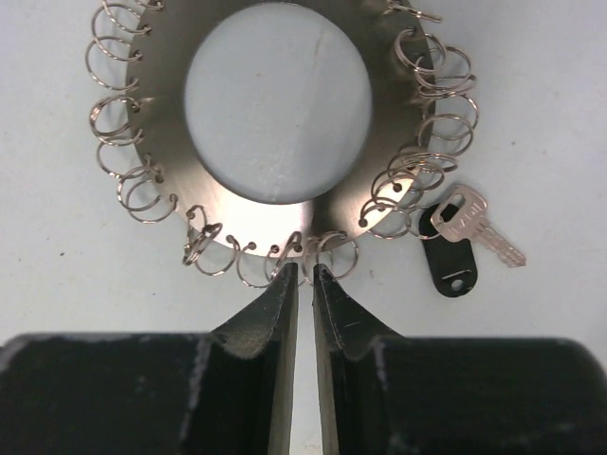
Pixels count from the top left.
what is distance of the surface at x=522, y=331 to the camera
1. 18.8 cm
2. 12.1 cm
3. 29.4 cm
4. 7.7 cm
1.
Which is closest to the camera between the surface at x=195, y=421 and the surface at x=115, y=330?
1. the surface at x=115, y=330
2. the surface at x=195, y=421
2.
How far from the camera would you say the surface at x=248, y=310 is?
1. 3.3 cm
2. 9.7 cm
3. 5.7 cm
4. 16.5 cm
2.
